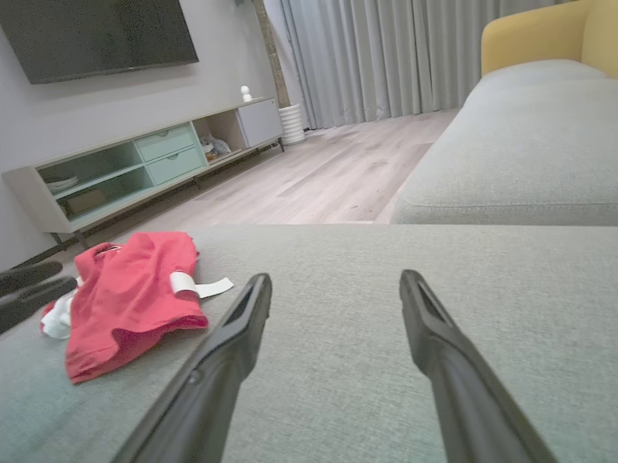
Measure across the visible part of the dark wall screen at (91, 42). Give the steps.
True span ~ 117.6 cm
Opposite edges: (9, 42), (192, 42)
Apparent span = 192 - 9 = 183 px
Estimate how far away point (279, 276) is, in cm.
31.9
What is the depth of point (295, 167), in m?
2.419
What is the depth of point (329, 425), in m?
0.169
